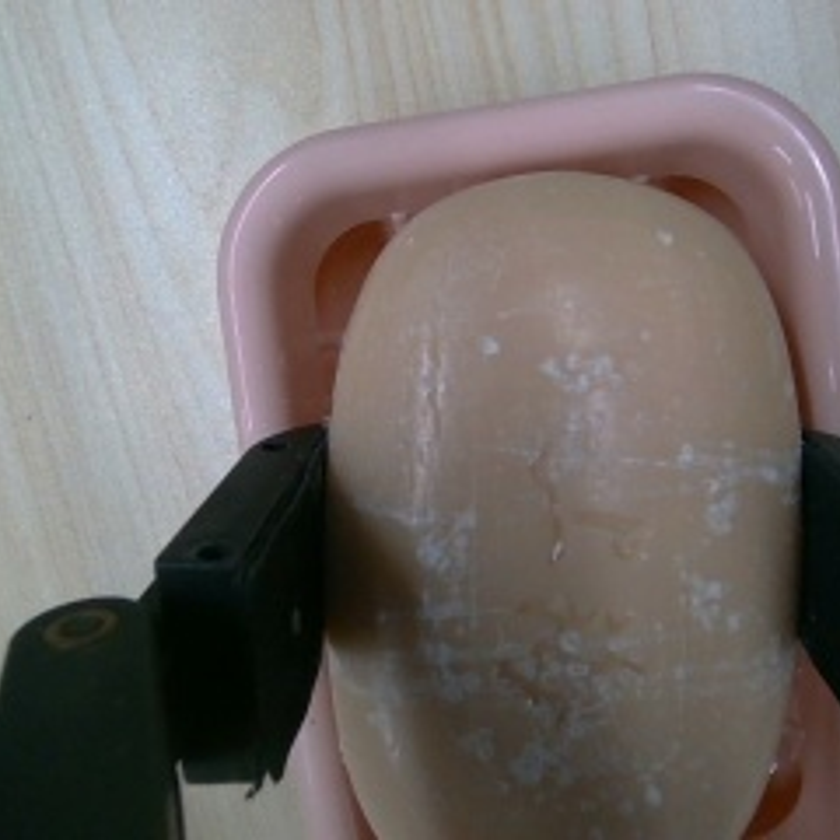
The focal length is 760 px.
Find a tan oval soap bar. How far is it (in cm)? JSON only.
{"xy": [561, 446], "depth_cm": 7.4}
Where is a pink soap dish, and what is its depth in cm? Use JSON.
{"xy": [701, 134], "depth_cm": 9.7}
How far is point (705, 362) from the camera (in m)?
0.076
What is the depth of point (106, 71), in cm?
13.5
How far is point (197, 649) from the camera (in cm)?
6.4
